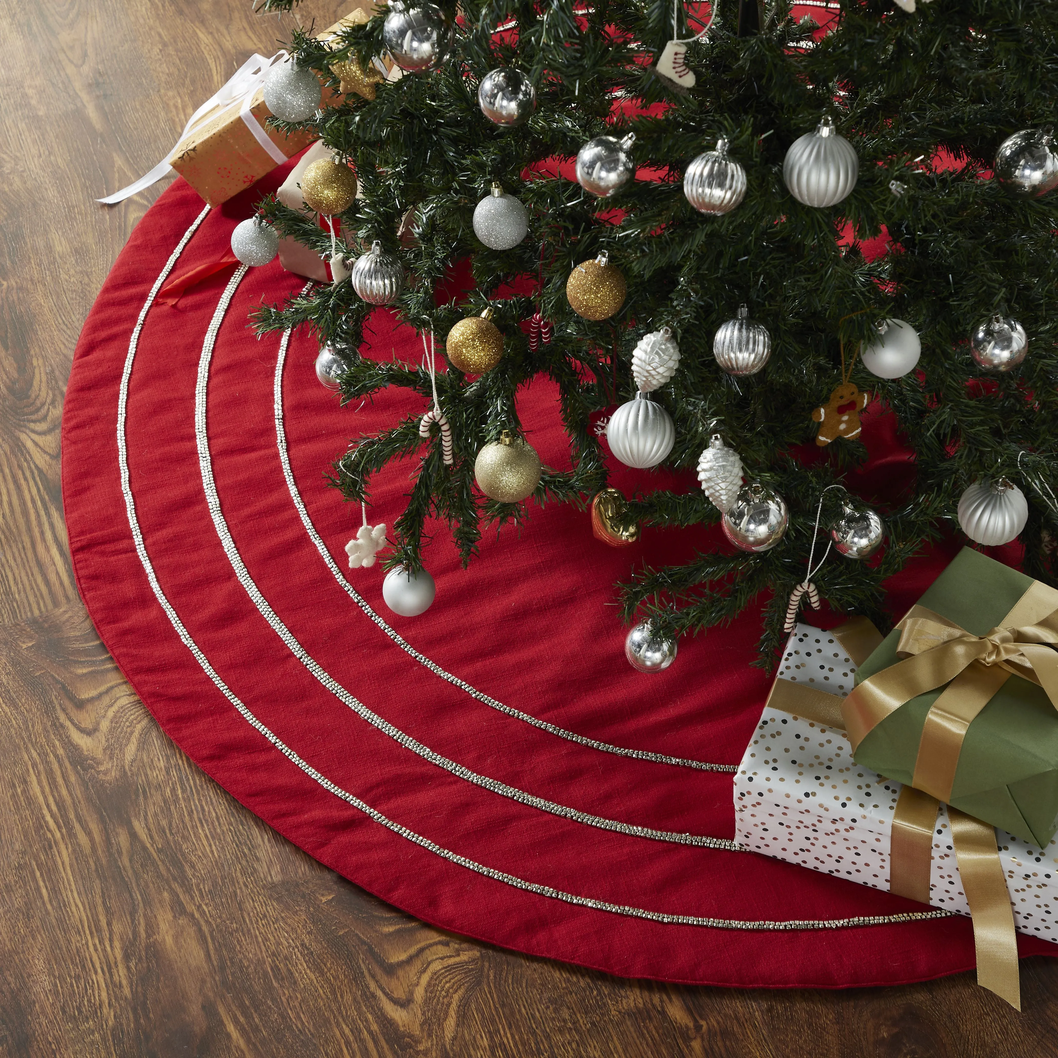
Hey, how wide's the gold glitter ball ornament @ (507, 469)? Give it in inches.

The gold glitter ball ornament @ (507, 469): about 2.3 inches.

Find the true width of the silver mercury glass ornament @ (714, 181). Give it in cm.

Looks like 5.6 centimetres.

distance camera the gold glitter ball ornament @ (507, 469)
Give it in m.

About 1.371 metres.

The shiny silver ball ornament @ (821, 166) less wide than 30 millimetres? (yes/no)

no

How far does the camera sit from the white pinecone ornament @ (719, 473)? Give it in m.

Approximately 1.265 metres.

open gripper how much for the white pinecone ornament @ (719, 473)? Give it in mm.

It's about 35 millimetres across.

